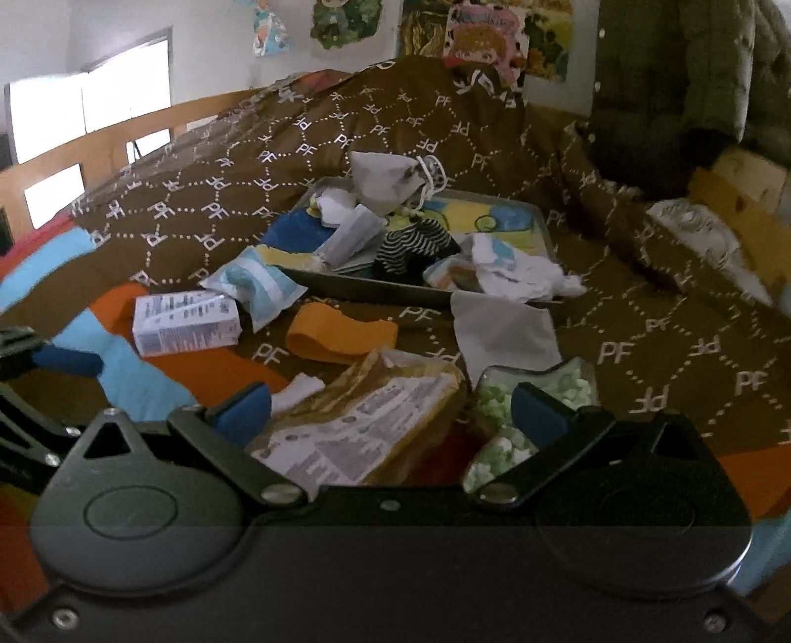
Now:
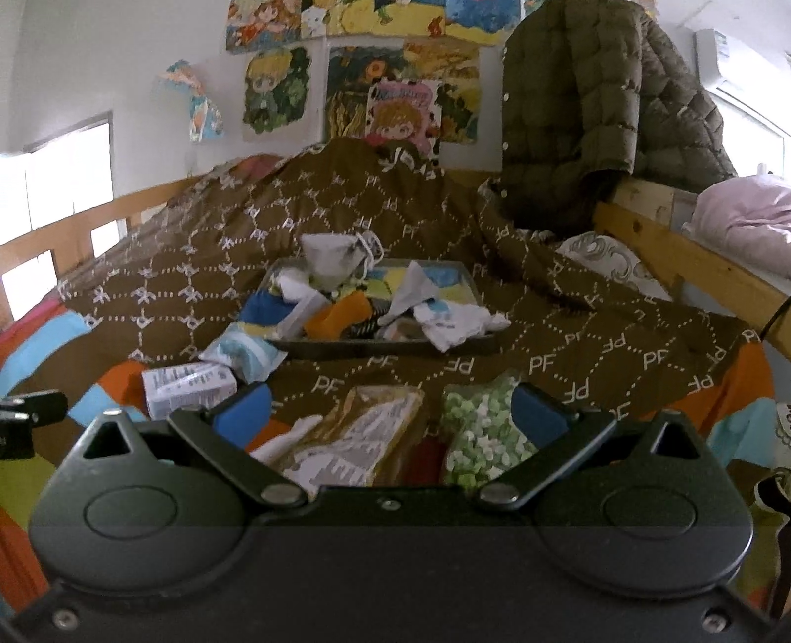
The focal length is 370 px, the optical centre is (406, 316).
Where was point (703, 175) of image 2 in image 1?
out of view
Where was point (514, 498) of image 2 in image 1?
on the gripper
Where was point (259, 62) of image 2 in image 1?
out of view
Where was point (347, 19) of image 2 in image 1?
out of view
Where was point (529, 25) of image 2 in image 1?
out of view
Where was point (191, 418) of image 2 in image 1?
on the gripper
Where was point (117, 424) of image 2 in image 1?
on the gripper
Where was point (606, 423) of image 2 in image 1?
on the gripper
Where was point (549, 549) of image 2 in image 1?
on the gripper
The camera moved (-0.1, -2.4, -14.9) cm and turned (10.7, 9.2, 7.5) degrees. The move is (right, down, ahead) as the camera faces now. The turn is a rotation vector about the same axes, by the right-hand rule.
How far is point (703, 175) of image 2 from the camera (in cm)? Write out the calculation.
Match in image 1: out of view, so can't triangulate
Depth by eye ≈ 55.7 cm
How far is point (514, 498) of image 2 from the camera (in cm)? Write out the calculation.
Match in image 1: it moves with the camera, so can't triangulate
Depth by eye ≈ 5.6 cm
